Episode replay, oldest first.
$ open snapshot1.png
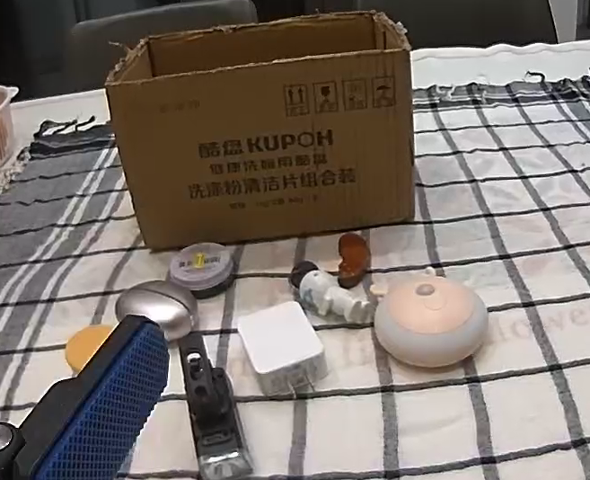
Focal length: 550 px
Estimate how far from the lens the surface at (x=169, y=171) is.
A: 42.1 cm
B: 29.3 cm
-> A
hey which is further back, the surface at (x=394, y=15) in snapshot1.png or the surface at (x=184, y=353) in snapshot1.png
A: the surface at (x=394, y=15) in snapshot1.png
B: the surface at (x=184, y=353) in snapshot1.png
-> A
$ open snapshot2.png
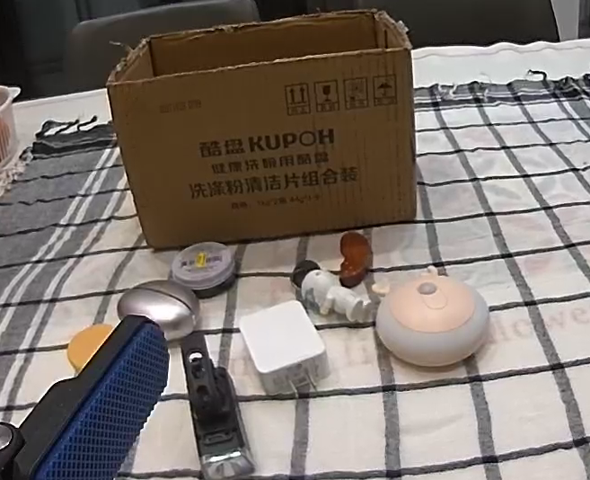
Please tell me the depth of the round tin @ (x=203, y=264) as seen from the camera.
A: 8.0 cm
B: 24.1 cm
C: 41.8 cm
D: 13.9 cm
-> C
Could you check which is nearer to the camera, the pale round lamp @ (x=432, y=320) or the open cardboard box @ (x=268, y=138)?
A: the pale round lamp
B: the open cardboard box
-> A
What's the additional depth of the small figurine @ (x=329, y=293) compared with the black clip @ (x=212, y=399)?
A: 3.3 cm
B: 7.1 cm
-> B
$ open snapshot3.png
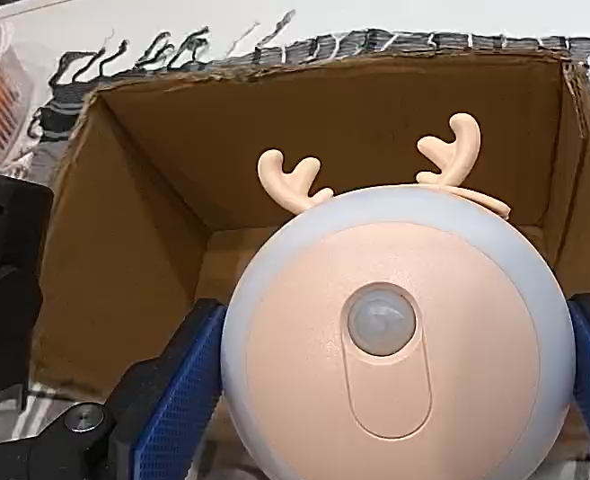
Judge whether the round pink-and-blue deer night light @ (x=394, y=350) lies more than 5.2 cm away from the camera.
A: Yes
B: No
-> A
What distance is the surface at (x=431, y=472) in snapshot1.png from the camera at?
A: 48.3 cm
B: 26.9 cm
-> B
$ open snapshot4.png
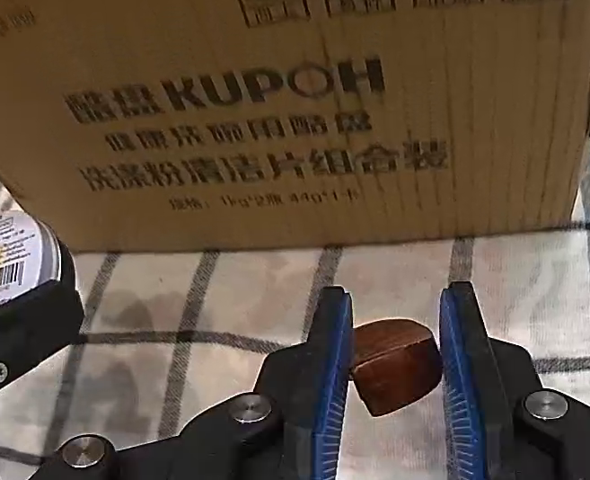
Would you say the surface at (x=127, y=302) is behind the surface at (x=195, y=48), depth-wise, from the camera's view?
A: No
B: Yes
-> B
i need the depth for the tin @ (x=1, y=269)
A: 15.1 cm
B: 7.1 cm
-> A
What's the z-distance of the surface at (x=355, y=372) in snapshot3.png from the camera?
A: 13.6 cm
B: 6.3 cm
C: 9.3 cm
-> C
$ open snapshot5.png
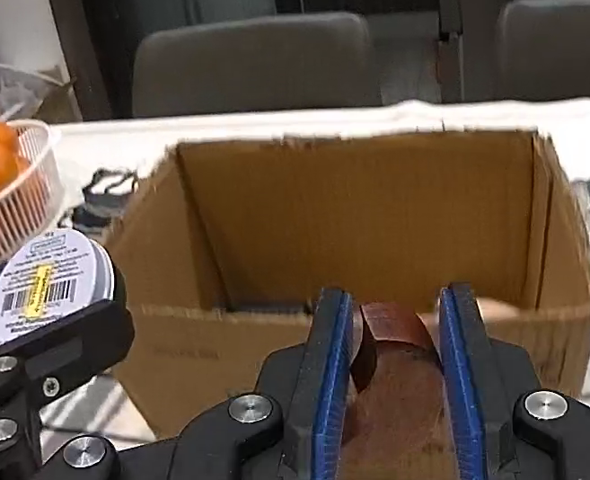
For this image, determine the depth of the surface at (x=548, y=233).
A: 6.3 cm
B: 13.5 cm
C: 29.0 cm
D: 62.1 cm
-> C
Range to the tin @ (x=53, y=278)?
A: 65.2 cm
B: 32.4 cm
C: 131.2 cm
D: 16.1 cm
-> D
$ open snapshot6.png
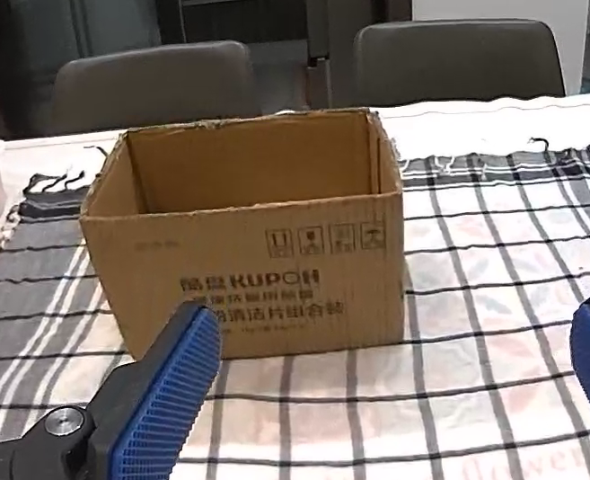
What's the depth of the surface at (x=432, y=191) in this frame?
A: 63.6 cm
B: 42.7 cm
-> A
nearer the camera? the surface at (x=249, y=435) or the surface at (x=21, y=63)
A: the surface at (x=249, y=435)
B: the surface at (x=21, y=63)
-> A
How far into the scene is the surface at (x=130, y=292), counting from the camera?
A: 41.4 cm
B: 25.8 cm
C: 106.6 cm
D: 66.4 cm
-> A
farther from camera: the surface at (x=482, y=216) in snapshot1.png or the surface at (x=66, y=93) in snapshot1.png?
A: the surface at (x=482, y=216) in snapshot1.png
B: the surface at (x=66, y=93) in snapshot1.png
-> B
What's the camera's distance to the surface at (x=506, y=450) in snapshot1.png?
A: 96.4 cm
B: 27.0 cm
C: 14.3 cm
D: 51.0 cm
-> B
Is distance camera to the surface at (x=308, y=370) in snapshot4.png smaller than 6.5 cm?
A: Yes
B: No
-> B
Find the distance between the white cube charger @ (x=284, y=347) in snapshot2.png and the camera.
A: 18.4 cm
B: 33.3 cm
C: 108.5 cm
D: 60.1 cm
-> B
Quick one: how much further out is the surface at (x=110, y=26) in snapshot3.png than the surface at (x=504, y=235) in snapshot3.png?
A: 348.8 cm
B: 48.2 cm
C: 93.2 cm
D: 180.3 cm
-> B
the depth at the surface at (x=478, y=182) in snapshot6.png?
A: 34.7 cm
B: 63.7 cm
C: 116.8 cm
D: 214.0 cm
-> B
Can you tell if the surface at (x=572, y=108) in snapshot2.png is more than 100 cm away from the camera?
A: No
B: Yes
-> A
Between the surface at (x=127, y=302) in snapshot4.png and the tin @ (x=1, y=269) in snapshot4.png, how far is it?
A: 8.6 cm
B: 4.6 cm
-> A
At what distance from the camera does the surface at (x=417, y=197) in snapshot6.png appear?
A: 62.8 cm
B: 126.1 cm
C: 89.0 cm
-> A
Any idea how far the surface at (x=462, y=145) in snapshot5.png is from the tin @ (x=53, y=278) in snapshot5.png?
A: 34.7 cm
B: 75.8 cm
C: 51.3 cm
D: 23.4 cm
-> D
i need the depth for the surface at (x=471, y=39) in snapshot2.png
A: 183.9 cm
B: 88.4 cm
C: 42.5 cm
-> B
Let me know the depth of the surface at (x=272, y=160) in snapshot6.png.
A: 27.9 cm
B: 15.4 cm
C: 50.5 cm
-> C
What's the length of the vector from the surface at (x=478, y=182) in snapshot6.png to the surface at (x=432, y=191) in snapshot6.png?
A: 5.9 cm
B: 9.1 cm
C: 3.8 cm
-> A
